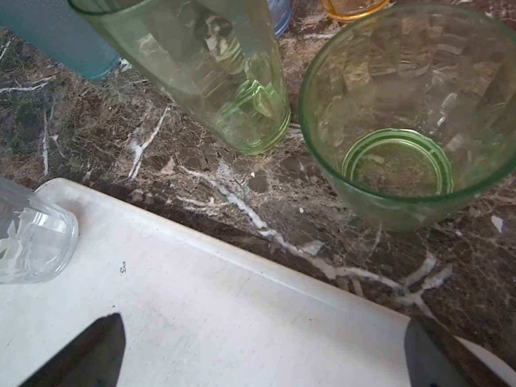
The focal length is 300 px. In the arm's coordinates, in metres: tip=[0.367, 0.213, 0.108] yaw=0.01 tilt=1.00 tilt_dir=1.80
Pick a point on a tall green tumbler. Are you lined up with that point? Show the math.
Tall green tumbler: pixel (204, 22)
Where the gripper would land if it went straight down: (314, 334)
Error right in the picture ≈ -0.015 m
Error up in the picture ≈ 0.105 m
Picture right, in the arm's axes = (cos(yaw), sin(yaw)) = (cos(0.01), sin(0.01)) = (1.000, 0.010)
Picture up, in the arm's axes = (-sin(yaw), cos(yaw)) = (-0.010, 1.000)
Move = error right × picture right + error up × picture up = -0.015 × (1.000, 0.010) + 0.105 × (-0.010, 1.000) = (-0.016, 0.105) m
Target = tip + move = (0.367, 0.213) + (-0.016, 0.105) = (0.351, 0.318) m
Length of the move = √((-0.016)² + 0.105²) = 0.106 m
Lined up (within 0.02 m)? 0.106 ≥ 0.02, so no
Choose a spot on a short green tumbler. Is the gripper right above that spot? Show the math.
Short green tumbler: pixel (421, 124)
Where the gripper would land if it went straight down: (314, 334)
Error right in the picture ≈ 0.078 m
Error up in the picture ≈ 0.106 m
Picture right, in the arm's axes = (cos(yaw), sin(yaw)) = (cos(0.01), sin(0.01)) = (1.000, 0.010)
Picture up, in the arm's axes = (-sin(yaw), cos(yaw)) = (-0.010, 1.000)
Move = error right × picture right + error up × picture up = 0.078 × (1.000, 0.010) + 0.106 × (-0.010, 1.000) = (0.077, 0.107) m
Target = tip + move = (0.367, 0.213) + (0.077, 0.107) = (0.444, 0.320) m
Length of the move = √(0.077² + 0.107²) = 0.132 m
Lined up (within 0.02 m)? 0.132 ≥ 0.02, so no
